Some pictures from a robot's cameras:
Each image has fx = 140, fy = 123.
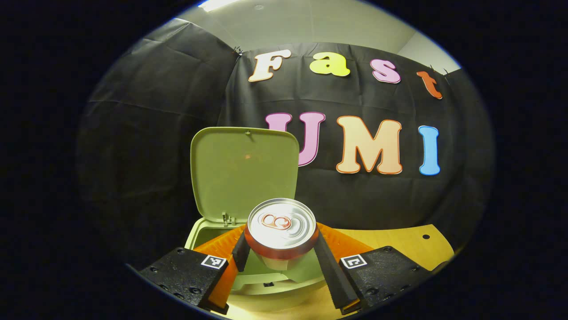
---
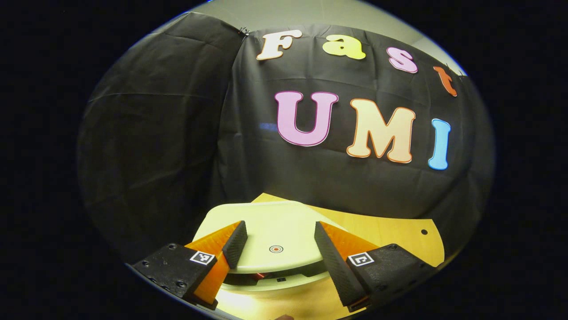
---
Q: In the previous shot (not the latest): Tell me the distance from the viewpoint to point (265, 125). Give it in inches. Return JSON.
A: {"value_in": 30.2}
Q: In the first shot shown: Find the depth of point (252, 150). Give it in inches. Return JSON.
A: {"value_in": 9.5}
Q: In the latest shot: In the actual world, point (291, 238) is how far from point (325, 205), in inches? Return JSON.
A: {"value_in": 22.5}
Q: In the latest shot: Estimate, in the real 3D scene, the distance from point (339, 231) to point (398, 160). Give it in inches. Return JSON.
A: {"value_in": 23.1}
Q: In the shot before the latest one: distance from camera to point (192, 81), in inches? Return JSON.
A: {"value_in": 21.1}
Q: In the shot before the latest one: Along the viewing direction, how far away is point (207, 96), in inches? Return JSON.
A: {"value_in": 27.7}
